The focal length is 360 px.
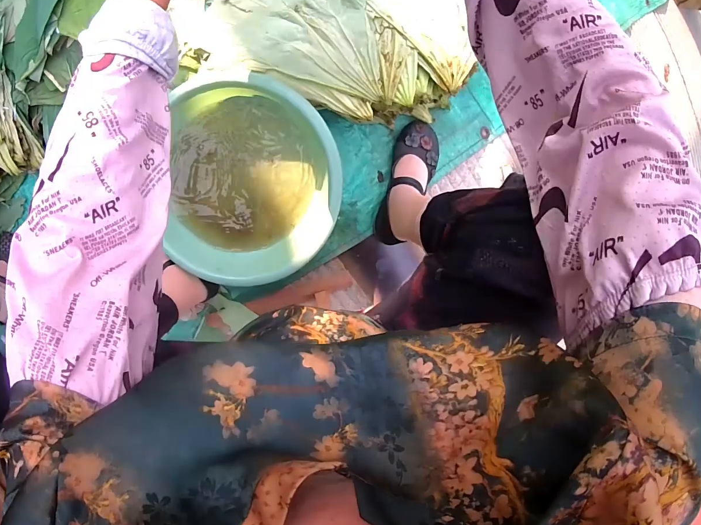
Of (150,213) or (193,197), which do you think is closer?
(150,213)

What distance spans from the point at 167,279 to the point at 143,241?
414 mm

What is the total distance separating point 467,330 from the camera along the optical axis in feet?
0.742

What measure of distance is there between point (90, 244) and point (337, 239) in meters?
0.498

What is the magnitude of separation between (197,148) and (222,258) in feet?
0.658

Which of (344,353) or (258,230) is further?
(258,230)

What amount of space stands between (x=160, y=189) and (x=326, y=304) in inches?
19.36

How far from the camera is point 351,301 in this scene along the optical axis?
73.0 cm

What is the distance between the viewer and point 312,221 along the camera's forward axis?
1.897 feet

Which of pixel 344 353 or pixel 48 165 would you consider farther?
pixel 344 353

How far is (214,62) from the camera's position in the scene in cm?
48.9

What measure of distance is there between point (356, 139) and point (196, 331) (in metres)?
0.517

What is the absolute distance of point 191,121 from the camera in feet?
1.741

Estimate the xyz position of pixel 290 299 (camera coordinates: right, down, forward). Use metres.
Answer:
(-0.117, 0.073, 0.690)

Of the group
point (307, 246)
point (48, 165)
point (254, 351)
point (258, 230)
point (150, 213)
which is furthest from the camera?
point (258, 230)

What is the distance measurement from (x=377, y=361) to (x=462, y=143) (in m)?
0.560

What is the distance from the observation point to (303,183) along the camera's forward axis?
2.000ft

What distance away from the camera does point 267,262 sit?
0.593 m

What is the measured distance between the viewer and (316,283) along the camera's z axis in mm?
693

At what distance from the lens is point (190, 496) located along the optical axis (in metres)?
0.157

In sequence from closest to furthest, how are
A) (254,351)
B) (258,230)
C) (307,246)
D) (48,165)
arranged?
(48,165) → (254,351) → (307,246) → (258,230)

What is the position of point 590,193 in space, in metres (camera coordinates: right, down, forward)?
(0.145, -0.039, 0.173)

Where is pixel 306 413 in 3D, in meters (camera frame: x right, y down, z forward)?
(-0.027, 0.105, 0.229)
